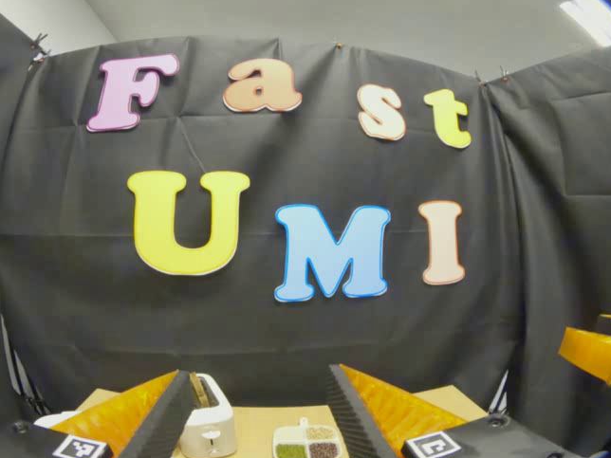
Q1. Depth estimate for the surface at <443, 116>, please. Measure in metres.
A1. 1.099 metres from the camera.

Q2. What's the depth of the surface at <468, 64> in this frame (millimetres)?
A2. Looks like 2125 millimetres.

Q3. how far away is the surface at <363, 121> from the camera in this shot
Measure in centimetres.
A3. 101.2 centimetres.

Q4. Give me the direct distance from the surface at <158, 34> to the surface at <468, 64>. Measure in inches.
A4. Close to 112.9 inches.

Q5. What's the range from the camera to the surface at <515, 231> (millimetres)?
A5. About 1085 millimetres.

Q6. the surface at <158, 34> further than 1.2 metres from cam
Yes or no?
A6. Yes.

